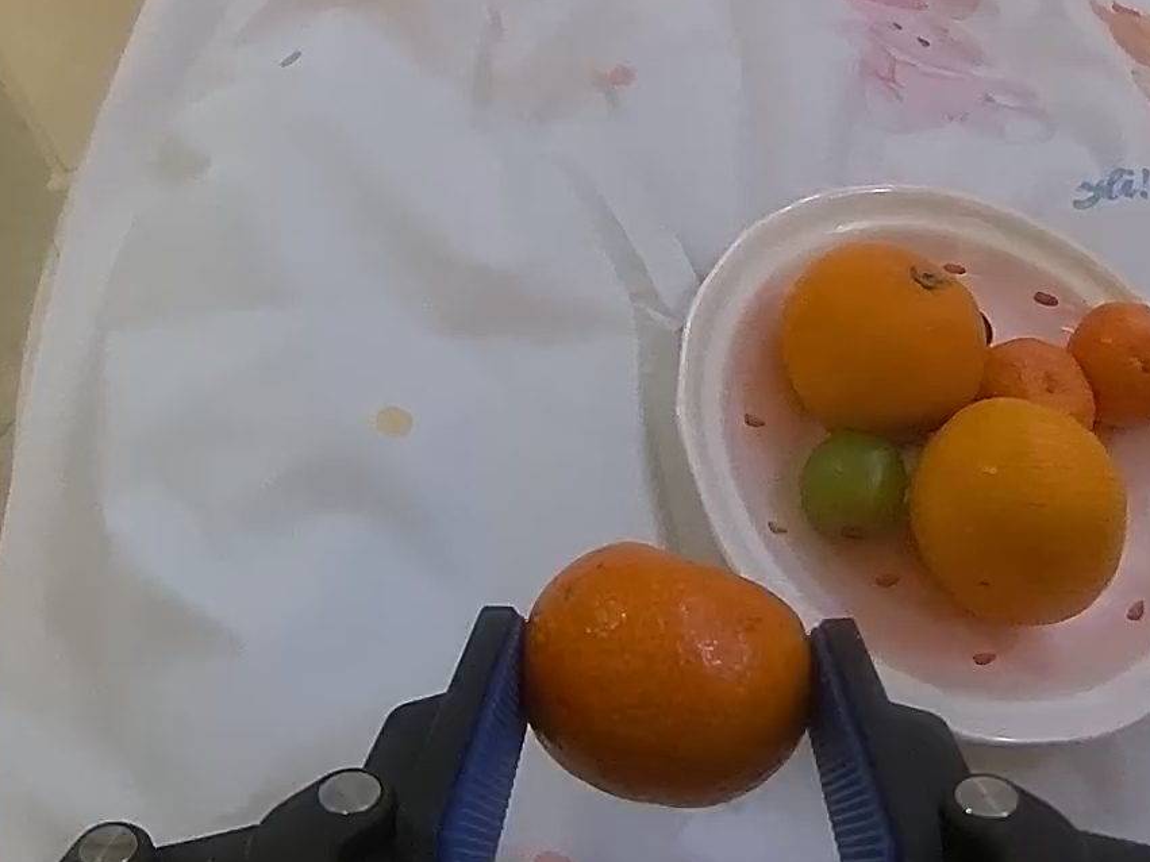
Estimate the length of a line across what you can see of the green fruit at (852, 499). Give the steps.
Real size ≈ 2.9 cm
Edge pixels: (852, 433), (852, 538)
Size in pixels = 538 - 433 = 105 px
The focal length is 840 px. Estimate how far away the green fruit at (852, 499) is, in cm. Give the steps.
Distance = focal length · real size / size in pixels = 840 · 2.9 / 105 = 23.2 cm
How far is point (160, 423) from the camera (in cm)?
21.5
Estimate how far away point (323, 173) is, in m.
0.260
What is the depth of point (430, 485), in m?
0.218
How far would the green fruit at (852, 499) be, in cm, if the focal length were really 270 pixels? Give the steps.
Distance = focal length · real size / size in pixels = 270 · 2.9 / 105 = 7.5 cm
